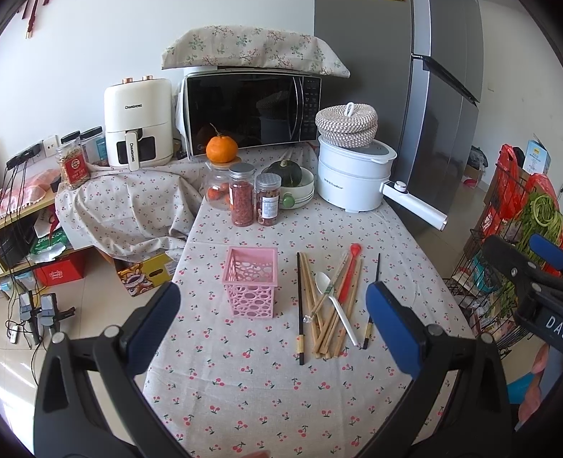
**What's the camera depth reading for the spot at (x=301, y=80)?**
0.593 m.

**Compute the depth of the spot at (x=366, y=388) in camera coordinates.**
0.247 m.

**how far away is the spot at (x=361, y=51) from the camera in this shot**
0.595 m.

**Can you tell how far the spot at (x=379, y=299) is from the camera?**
0.097 m.

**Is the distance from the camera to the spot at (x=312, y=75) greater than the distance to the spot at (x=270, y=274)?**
Yes.

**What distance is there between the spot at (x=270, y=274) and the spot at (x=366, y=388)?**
0.252 m.

